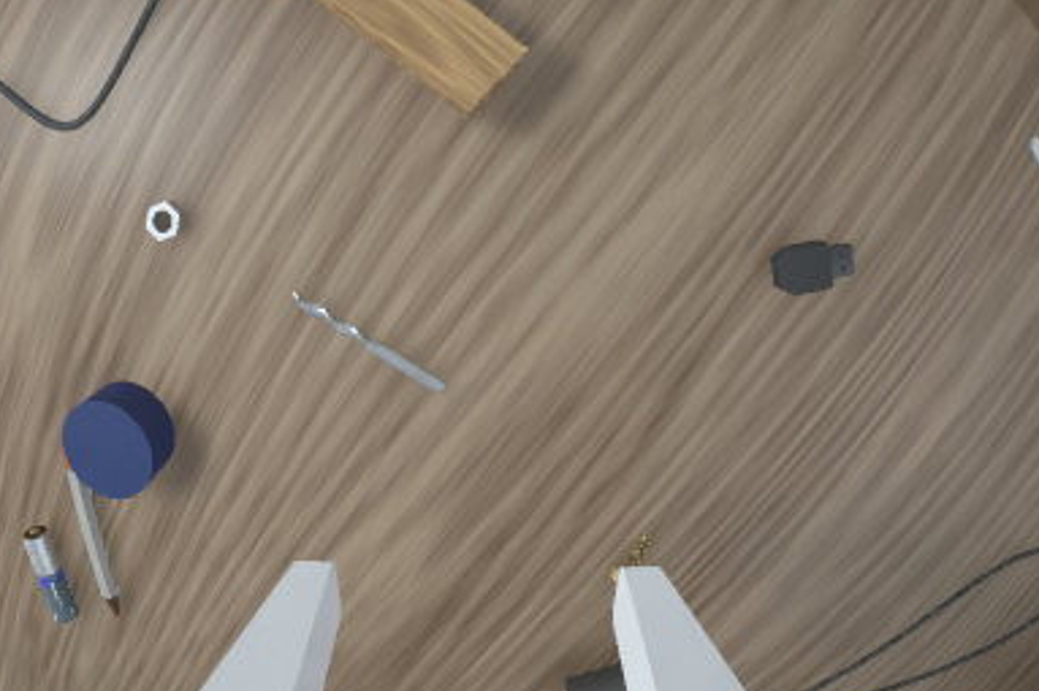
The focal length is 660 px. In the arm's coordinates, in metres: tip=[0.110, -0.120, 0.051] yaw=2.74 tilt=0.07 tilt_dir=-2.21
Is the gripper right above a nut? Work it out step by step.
Nut: pixel (155, 220)
Spot straight below the gripper: (474, 379)
Error right in the image ≈ -0.118 m
Error up in the image ≈ 0.061 m
Image right, in the arm's axes = (cos(yaw), sin(yaw)) = (cos(2.74), sin(2.74)) = (-0.920, 0.391)
Image up, in the arm's axes = (-sin(yaw), cos(yaw)) = (-0.391, -0.920)
Move = error right · image right + error up · image up = -0.118 · (-0.920, 0.391) + 0.061 · (-0.391, -0.920) = (0.085, -0.102) m
New position = tip + move = (0.110, -0.120) + (0.085, -0.102) = (0.195, -0.222) m
Length of the move = √(0.085² + (-0.102)²) = 0.133 m
Lined up (within 0.02 m)? 0.133 ≥ 0.02, so no
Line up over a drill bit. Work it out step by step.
Drill bit: pixel (373, 345)
Spot straight below the gripper: (474, 379)
Error right in the image ≈ -0.037 m
Error up in the image ≈ 0.014 m
Image right, in the arm's axes = (cos(yaw), sin(yaw)) = (cos(2.74), sin(2.74)) = (-0.920, 0.391)
Image up, in the arm's axes = (-sin(yaw), cos(yaw)) = (-0.391, -0.920)
Move = error right · image right + error up · image up = -0.037 · (-0.920, 0.391) + 0.014 · (-0.391, -0.920) = (0.029, -0.027) m
New position = tip + move = (0.110, -0.120) + (0.029, -0.027) = (0.139, -0.147) m
Length of the move = √(0.029² + (-0.027)²) = 0.040 m
Lined up before moving (within 0.02 m)? 0.040 ≥ 0.02, so no
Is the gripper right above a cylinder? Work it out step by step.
Cylinder: pixel (118, 440)
Spot straight below the gripper: (474, 379)
Error right in the image ≈ -0.136 m
Error up in the image ≈ -0.019 m
Image right, in the arm's axes = (cos(yaw), sin(yaw)) = (cos(2.74), sin(2.74)) = (-0.920, 0.391)
Image up, in the arm's axes = (-sin(yaw), cos(yaw)) = (-0.391, -0.920)
Move = error right · image right + error up · image up = -0.136 · (-0.920, 0.391) + (-0.019) · (-0.391, -0.920) = (0.133, -0.036) m
New position = tip + move = (0.110, -0.120) + (0.133, -0.036) = (0.243, -0.156) m
Length of the move = √(0.133² + (-0.036)²) = 0.138 m
Lined up (within 0.02 m)? 0.138 ≥ 0.02, so no
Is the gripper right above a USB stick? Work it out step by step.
USB stick: pixel (809, 266)
Spot straight below the gripper: (474, 379)
Error right in the image ≈ 0.121 m
Error up in the image ≈ 0.049 m
Image right, in the arm's axes = (cos(yaw), sin(yaw)) = (cos(2.74), sin(2.74)) = (-0.920, 0.391)
Image up, in the arm's axes = (-sin(yaw), cos(yaw)) = (-0.391, -0.920)
Move = error right · image right + error up · image up = 0.121 · (-0.920, 0.391) + 0.049 · (-0.391, -0.920) = (-0.130, 0.002) m
New position = tip + move = (0.110, -0.120) + (-0.130, 0.002) = (-0.020, -0.118) m
Length of the move = √((-0.130)² + 0.002²) = 0.130 m
Lined up (within 0.02 m)? 0.130 ≥ 0.02, so no
